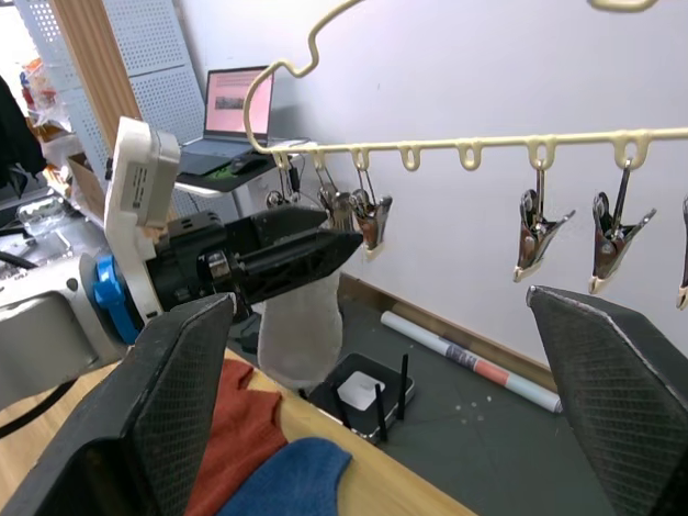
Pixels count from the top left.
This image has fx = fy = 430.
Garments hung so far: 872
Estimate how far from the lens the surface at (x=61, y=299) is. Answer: Roughly 8.0 inches.
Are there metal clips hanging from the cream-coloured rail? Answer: Yes, there are.
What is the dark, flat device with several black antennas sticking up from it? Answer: It looks like a wireless router.
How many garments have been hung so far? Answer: So far, 872 garments have been hung.
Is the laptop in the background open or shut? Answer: Open
